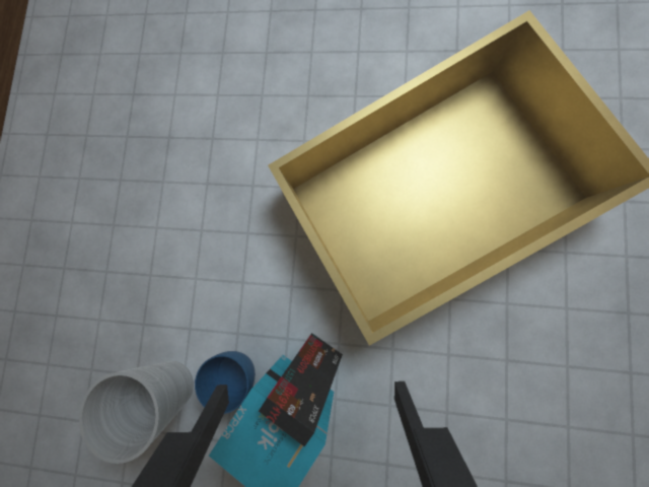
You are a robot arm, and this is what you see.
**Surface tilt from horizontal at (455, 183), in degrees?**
0

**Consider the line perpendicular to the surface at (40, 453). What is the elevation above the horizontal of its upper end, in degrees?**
90

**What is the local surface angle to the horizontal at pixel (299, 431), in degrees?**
14

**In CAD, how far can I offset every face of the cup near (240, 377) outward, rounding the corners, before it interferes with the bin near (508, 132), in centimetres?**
12.3

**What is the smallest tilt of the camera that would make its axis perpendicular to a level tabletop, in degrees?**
9

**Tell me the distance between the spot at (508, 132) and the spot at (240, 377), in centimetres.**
41.2

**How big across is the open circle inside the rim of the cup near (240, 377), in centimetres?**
5.4

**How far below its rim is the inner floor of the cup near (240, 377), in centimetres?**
3.8

